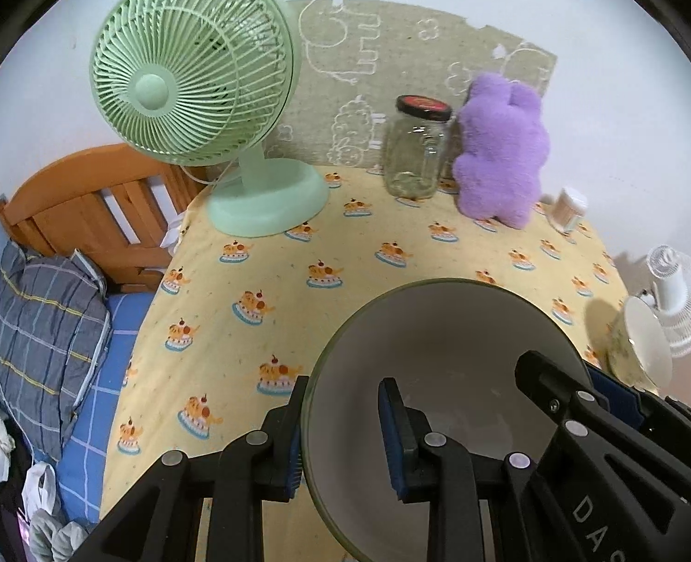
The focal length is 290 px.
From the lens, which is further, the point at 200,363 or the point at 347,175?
the point at 347,175

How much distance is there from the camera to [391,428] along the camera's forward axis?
7.7cm

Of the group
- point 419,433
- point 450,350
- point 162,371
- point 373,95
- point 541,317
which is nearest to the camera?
point 419,433

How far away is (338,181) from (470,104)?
8.86 inches

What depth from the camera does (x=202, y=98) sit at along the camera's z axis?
16.4cm

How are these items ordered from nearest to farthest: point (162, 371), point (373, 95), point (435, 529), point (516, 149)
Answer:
1. point (435, 529)
2. point (162, 371)
3. point (516, 149)
4. point (373, 95)

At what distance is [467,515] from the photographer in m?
0.040

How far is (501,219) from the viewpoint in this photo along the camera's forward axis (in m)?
0.368

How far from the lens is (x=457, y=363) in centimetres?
12.9

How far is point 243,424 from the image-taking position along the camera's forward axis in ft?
0.659

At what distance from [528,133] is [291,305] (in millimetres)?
369

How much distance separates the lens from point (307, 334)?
25.6cm

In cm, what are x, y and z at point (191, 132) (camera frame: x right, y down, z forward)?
(-12.7, -12.8, 19.0)

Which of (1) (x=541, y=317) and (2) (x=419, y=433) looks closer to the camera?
(2) (x=419, y=433)

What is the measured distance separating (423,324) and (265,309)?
0.186m

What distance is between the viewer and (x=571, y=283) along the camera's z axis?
0.313 meters

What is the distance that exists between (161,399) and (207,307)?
10.6cm

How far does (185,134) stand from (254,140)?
2.56 inches

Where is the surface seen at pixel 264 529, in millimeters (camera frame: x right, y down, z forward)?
(-63, 186, 148)

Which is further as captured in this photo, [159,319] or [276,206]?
[276,206]

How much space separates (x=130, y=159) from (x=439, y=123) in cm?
51.3

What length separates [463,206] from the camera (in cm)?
36.9

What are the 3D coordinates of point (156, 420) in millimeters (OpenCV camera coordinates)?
(-173, 121, 192)
